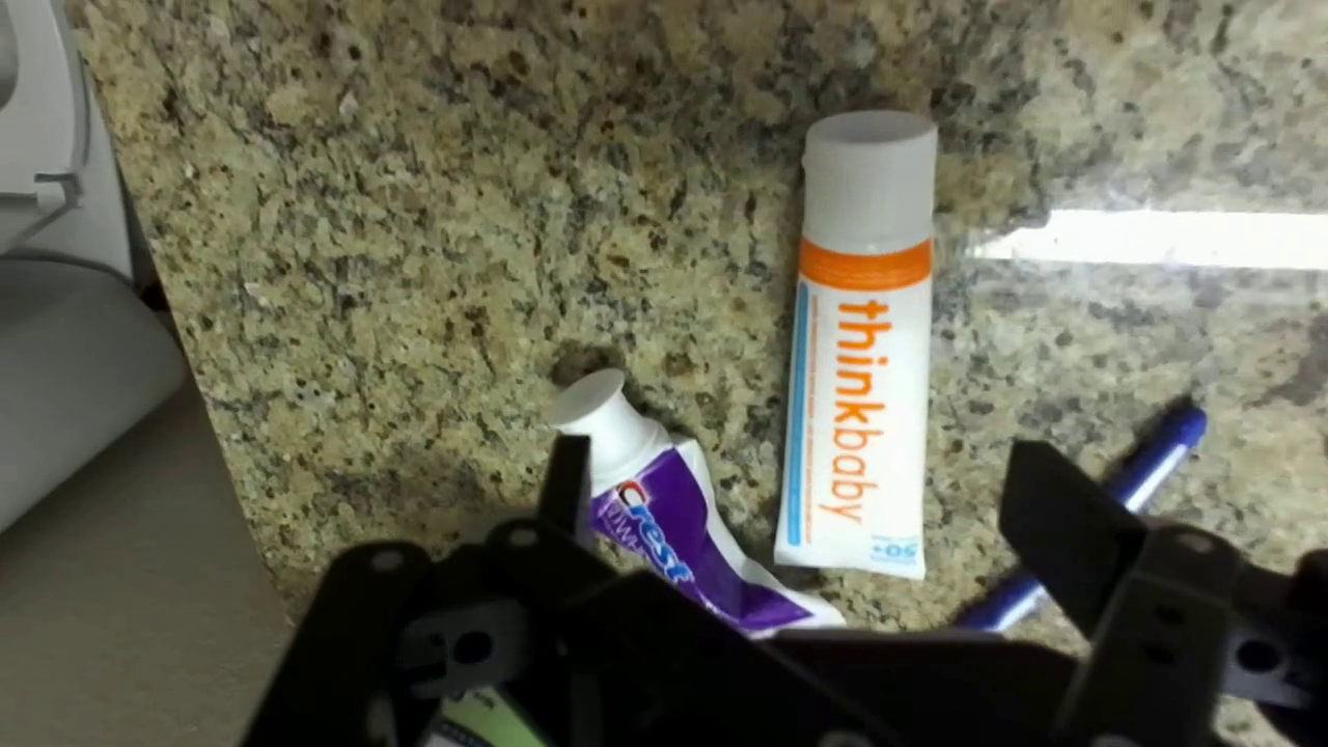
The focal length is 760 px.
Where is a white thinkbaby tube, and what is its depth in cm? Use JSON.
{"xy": [861, 415], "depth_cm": 23.4}
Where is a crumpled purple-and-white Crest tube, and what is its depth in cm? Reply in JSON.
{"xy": [665, 520], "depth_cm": 26.2}
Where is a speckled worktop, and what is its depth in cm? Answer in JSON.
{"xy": [415, 228], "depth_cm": 27.6}
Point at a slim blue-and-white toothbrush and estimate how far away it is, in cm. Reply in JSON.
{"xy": [1162, 464], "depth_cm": 23.0}
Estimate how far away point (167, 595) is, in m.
0.72
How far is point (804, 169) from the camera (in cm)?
20.8
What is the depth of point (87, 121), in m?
0.83
